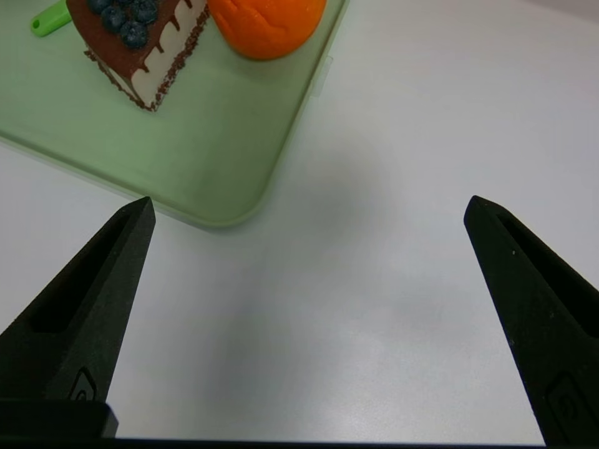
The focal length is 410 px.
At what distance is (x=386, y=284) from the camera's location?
0.860 feet

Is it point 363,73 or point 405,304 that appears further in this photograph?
point 363,73

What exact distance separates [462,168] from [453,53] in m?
0.08

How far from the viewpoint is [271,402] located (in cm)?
25.2

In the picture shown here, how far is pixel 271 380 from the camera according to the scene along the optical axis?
25.4cm

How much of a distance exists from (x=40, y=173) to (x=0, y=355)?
0.25 meters

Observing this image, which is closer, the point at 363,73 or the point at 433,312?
the point at 433,312

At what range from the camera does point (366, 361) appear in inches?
10.07

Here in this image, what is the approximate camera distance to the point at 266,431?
25.0 centimetres

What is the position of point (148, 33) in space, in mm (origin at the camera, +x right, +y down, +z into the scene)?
(-89, -112, 233)

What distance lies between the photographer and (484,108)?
0.28m

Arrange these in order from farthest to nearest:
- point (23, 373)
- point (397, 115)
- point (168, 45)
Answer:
point (397, 115) → point (168, 45) → point (23, 373)

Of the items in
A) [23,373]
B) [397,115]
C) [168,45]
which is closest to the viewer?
[23,373]

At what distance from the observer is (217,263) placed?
0.26 metres

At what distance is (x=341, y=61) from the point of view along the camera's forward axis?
0.28 metres

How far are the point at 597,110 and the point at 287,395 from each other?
0.901ft

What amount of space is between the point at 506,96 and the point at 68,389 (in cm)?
29.9

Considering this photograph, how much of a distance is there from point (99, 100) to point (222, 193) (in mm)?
111

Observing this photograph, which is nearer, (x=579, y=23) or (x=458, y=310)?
(x=458, y=310)

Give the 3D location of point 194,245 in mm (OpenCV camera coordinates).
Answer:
(-70, 14, 265)

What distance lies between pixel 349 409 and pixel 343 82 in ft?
0.70

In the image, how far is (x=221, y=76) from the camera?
27.8 centimetres

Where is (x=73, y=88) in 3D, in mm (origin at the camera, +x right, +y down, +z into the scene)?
(-160, -97, 276)
